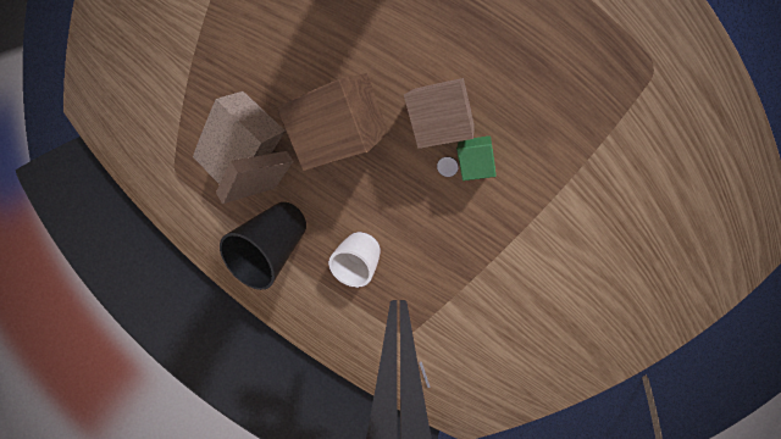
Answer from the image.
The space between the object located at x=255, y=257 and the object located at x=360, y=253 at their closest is 4.3 cm.
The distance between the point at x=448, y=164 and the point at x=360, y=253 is 12.2 cm.
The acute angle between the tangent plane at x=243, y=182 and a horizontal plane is 73°.
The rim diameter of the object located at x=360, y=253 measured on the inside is 4.2 cm.
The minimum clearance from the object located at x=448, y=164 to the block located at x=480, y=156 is 0.5 cm.
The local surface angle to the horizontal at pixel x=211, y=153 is 0°.
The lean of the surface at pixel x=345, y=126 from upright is 90°.
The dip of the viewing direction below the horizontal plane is 56°.
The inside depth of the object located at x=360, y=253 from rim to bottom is 3.2 cm.
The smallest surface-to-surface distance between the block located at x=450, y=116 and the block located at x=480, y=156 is 1.0 cm.
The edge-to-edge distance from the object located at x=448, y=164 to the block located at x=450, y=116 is 2.3 cm.
